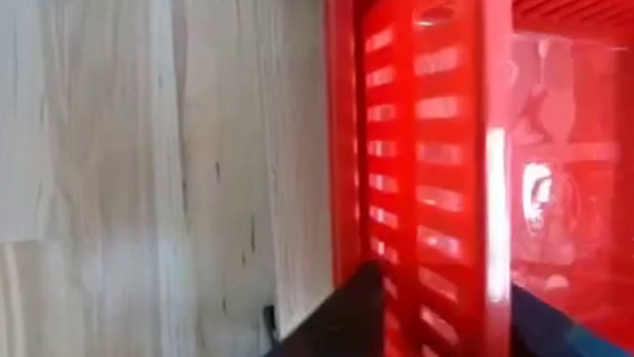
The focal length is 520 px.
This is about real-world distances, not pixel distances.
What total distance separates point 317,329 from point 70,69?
0.168 m

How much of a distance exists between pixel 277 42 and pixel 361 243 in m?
0.119

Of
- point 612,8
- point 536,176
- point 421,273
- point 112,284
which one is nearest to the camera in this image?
point 421,273

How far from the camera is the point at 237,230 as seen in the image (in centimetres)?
21.9

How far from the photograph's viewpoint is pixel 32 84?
19.9cm

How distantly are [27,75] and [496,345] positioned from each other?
0.626 feet

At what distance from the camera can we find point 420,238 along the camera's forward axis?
93 mm

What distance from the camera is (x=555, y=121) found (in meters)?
0.186

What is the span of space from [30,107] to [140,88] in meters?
0.038

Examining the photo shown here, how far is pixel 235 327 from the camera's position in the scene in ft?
0.734

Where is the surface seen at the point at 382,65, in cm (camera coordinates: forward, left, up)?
(10.9, -1.4, 2.4)

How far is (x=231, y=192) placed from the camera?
21.7 cm

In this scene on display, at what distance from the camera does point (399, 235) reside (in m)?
0.103

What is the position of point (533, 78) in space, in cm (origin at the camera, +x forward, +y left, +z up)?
(18.2, -7.9, 3.7)

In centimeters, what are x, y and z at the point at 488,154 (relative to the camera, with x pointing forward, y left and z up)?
(6.9, -2.4, 0.3)

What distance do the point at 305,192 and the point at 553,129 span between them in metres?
0.104

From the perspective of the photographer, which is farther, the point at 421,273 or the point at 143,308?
the point at 143,308

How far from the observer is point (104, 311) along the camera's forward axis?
0.212 metres

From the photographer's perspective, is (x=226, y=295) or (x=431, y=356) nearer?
(x=431, y=356)

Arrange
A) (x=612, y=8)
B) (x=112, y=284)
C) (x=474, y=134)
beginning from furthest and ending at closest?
(x=112, y=284)
(x=612, y=8)
(x=474, y=134)

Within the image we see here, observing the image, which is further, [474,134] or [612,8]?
[612,8]

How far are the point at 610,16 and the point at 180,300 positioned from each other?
195 mm

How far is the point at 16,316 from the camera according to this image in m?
0.206
